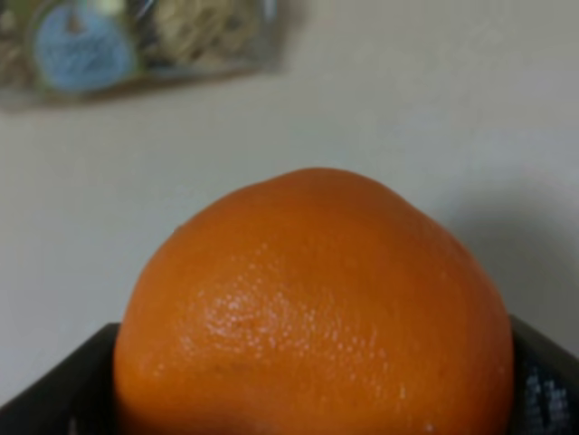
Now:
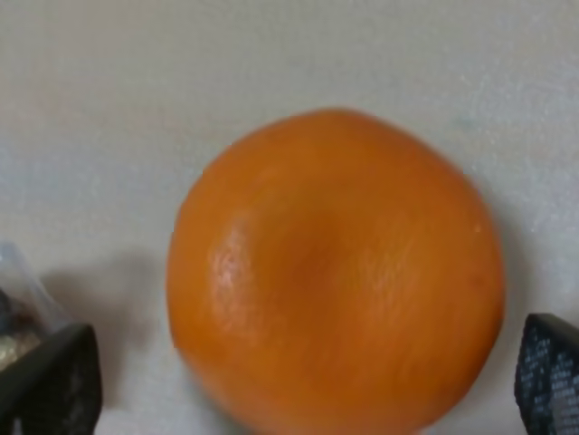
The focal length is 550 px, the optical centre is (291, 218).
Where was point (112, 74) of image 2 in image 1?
out of view
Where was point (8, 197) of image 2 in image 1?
out of view
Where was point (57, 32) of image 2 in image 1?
out of view
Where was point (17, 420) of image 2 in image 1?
on the gripper
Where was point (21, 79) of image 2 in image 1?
out of view
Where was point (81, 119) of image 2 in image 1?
out of view
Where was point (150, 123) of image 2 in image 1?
out of view
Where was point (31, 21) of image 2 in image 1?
out of view
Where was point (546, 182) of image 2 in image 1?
out of view
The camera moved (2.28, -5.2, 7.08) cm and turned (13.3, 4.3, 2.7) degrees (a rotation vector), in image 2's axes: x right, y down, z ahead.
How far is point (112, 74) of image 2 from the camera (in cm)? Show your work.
Same point in image 1: out of view, so can't triangulate
Depth ≈ 16.5 cm
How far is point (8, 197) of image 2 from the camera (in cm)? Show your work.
Same point in image 1: out of view, so can't triangulate
Depth ≈ 16.2 cm
